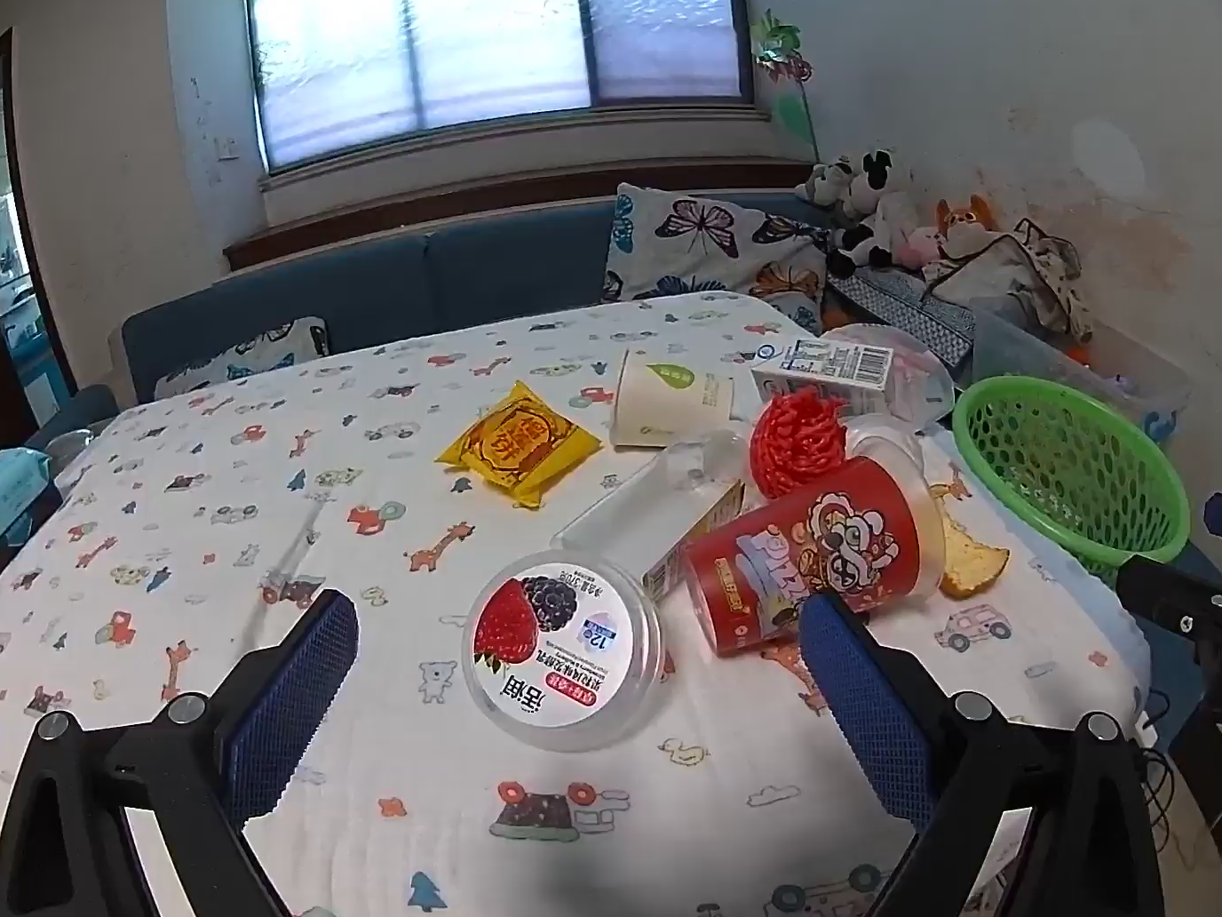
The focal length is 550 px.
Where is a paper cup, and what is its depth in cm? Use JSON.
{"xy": [665, 402], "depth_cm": 37.5}
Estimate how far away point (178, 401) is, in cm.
64.4
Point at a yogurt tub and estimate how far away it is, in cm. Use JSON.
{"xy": [562, 640], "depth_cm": 22.3}
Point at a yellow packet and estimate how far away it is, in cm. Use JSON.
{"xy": [522, 442], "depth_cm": 38.8}
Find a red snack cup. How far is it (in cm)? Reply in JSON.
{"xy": [863, 531], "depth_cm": 21.6}
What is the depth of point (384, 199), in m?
1.746
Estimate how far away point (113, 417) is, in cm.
124.9
